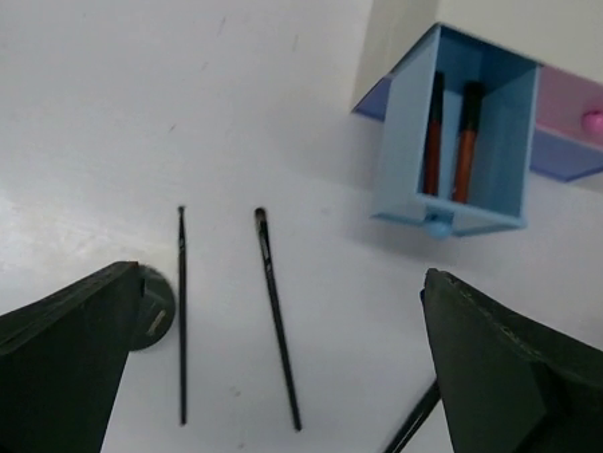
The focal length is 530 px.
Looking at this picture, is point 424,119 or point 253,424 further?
point 253,424

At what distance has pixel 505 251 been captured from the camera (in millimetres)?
478

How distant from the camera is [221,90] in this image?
17.13 inches

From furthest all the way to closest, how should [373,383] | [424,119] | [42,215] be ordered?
[373,383] → [42,215] → [424,119]

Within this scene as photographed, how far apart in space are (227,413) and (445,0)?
0.32 metres

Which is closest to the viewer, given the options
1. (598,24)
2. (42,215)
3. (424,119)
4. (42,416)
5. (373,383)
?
(42,416)

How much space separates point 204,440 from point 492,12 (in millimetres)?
355

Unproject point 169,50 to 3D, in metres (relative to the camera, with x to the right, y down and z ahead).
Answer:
(-0.108, -0.145, 0.429)

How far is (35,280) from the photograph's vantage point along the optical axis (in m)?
0.38

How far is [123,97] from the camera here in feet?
1.36

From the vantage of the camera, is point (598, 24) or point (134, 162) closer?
point (598, 24)

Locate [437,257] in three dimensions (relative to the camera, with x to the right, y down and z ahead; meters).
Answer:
(0.119, 0.027, 0.461)

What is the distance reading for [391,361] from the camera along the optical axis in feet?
1.43

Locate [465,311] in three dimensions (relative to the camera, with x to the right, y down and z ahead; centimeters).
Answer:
(3.5, 1.8, 11.2)

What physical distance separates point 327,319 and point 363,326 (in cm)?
3.2

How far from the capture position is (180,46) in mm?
432

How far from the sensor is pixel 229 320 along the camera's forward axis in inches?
16.13

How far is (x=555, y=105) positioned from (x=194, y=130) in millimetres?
272

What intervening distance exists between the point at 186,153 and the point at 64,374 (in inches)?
13.03

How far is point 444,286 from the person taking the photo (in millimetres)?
128

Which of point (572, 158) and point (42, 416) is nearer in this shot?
point (42, 416)

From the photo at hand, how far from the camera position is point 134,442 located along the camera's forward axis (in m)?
0.38

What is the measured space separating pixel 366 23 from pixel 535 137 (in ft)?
0.59
